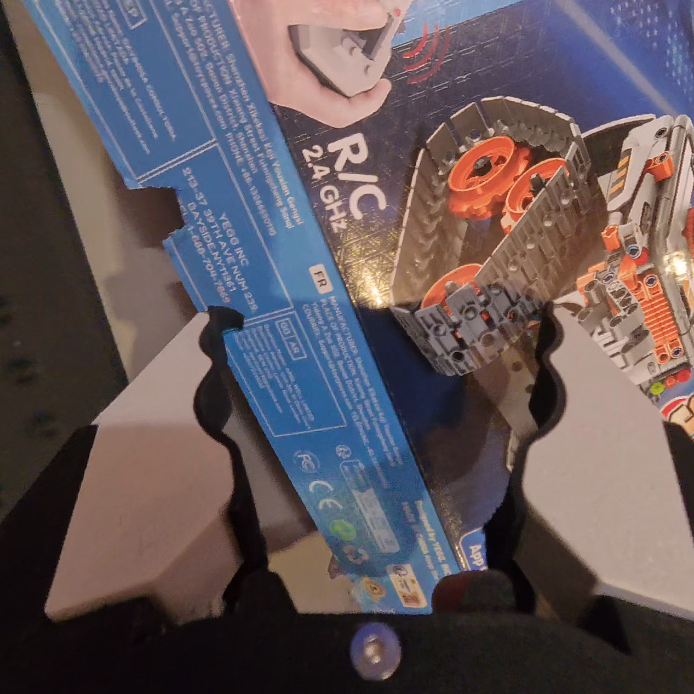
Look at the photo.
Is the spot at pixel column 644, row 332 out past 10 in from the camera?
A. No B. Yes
A
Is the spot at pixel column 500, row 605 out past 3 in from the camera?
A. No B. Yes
A
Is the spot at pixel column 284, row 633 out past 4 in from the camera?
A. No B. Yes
A
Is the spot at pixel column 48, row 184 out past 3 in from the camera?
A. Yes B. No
A
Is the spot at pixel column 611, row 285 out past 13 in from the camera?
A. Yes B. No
B
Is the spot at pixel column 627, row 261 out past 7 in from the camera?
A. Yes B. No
B
